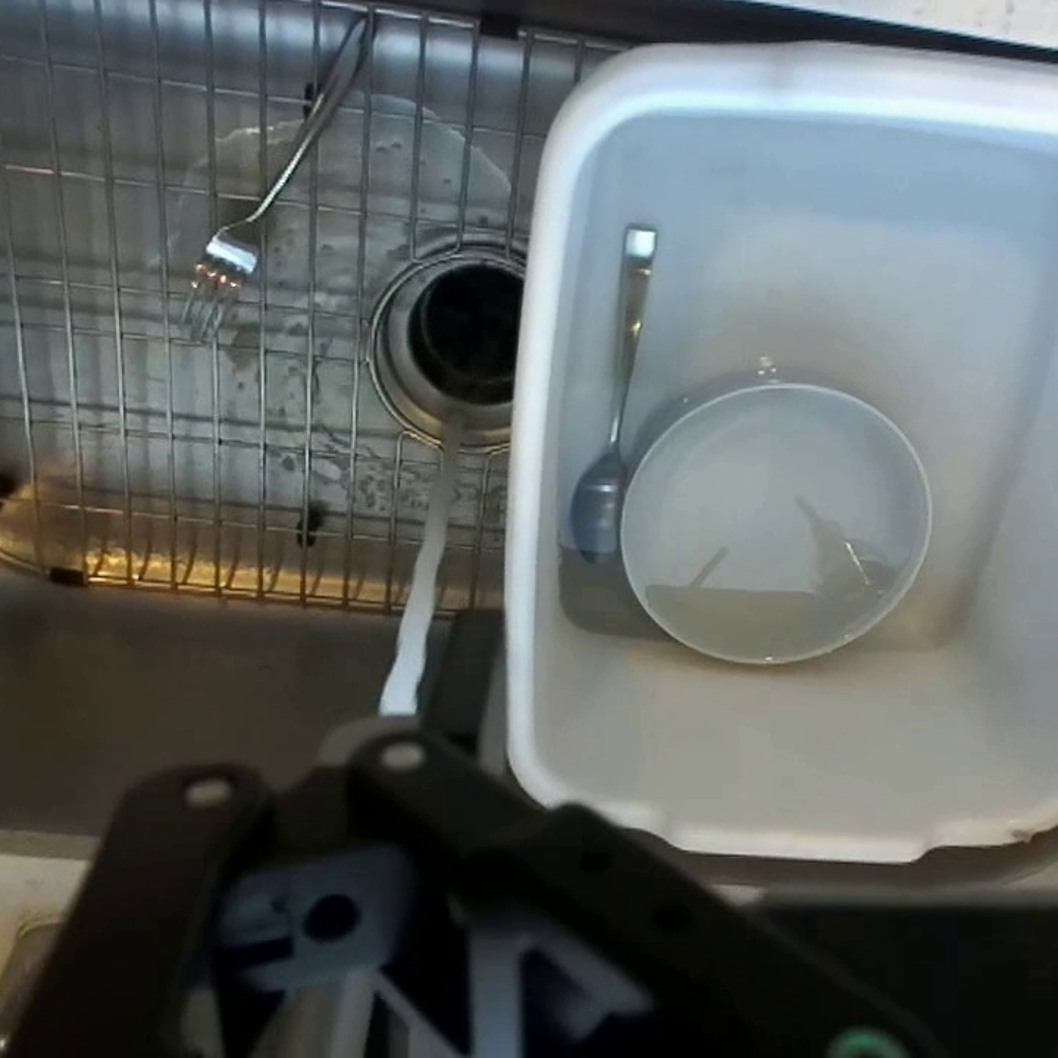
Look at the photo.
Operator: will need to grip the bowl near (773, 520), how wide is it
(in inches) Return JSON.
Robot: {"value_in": 6.9}
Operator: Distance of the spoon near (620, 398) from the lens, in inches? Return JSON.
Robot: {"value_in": 24.5}
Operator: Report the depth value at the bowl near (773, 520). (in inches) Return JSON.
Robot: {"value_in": 24.8}
